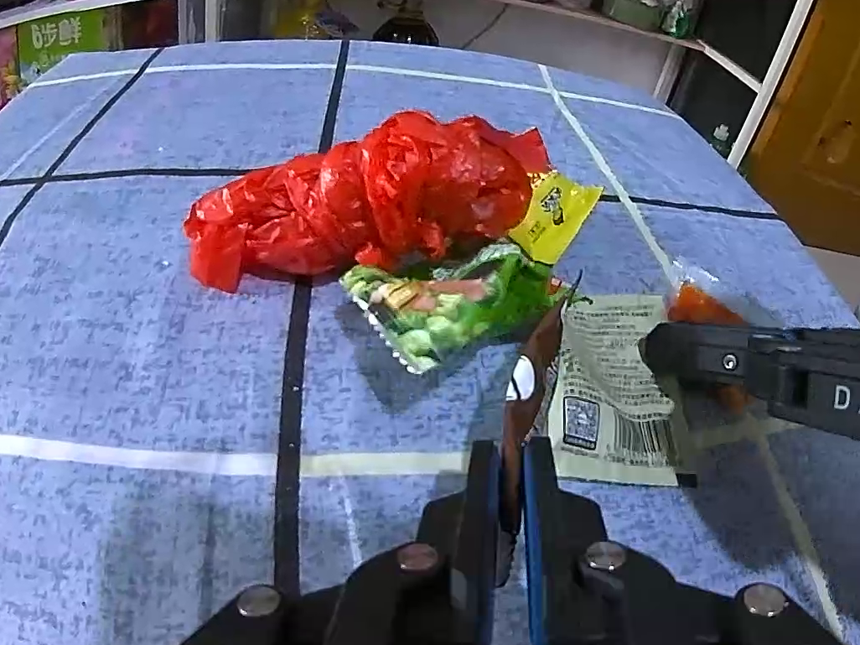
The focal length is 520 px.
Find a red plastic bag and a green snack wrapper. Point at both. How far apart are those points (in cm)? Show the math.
Red plastic bag: pixel (419, 184), depth ≈ 15.3 cm
Green snack wrapper: pixel (432, 309), depth ≈ 15.0 cm
Offset in the image plane ≈ 3.9 cm
Depth offset = 15.3 − 15.0 = 0.3 cm
Distance = √(offset in the image plane² + depth offset²) = √(3.9² + 0.3²) = 3.9 cm
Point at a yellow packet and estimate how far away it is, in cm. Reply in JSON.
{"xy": [558, 206], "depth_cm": 22.9}
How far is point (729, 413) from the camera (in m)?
0.186
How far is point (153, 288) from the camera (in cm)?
15.9
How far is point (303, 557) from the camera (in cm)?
11.5
